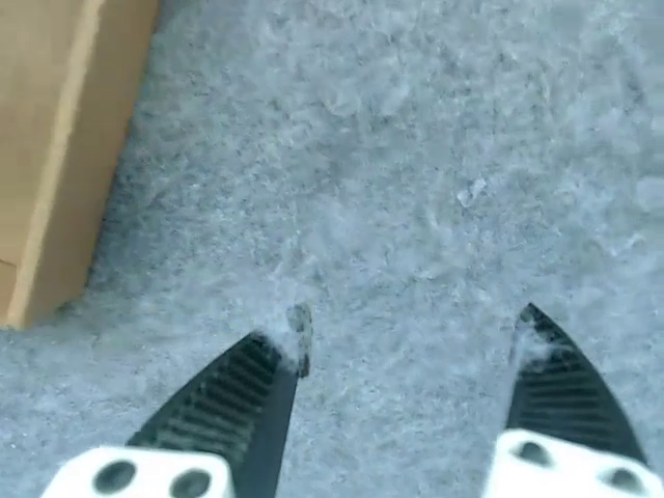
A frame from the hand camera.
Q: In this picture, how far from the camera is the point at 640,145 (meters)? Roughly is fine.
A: 0.17
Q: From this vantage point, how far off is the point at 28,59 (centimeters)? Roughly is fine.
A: 18
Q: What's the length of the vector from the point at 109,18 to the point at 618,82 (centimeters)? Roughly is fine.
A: 17
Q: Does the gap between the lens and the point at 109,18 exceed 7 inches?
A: nope
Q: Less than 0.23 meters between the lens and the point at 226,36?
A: yep
